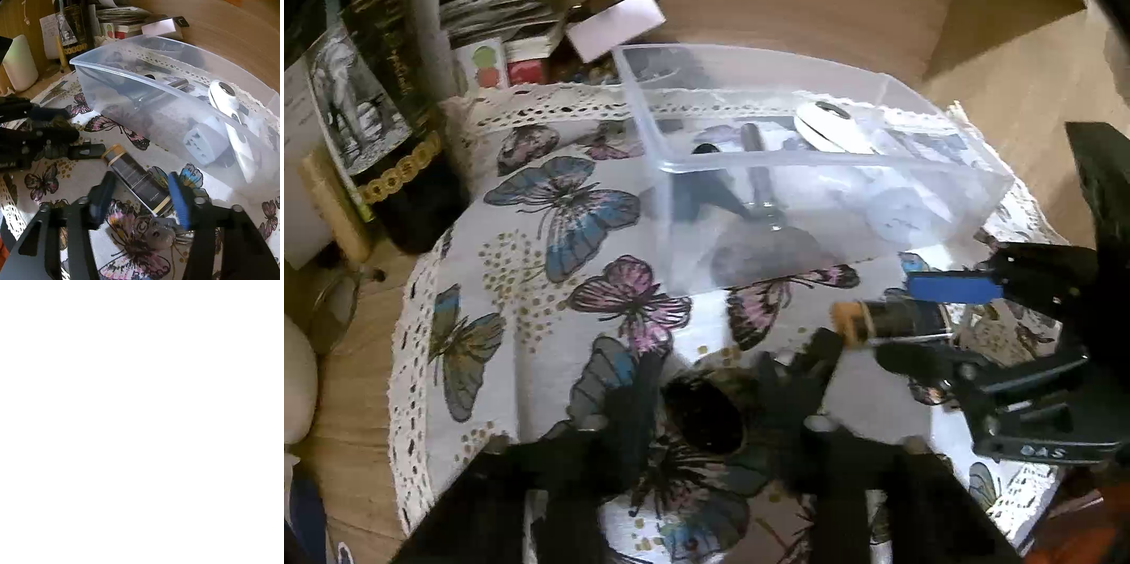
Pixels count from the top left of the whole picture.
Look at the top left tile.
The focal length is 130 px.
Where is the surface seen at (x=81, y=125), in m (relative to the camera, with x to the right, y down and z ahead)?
(-0.073, -0.019, 0.156)

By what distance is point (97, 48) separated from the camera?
13.2cm

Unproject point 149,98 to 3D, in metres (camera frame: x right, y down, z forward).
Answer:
(0.007, -0.031, 0.097)

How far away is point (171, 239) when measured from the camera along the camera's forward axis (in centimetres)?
9.1

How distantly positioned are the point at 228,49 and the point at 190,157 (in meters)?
0.281

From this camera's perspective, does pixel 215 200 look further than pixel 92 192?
Yes

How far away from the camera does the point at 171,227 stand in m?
0.097

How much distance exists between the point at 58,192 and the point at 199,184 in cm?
14.3

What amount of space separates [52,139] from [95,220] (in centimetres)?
9.1

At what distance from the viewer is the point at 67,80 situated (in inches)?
8.72

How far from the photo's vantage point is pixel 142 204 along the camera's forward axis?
110mm

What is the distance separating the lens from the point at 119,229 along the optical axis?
9.6 cm

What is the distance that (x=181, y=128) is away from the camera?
10.2cm

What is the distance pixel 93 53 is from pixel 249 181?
0.219 meters

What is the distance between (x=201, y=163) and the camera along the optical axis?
4.69 inches

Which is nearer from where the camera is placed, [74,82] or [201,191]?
[201,191]
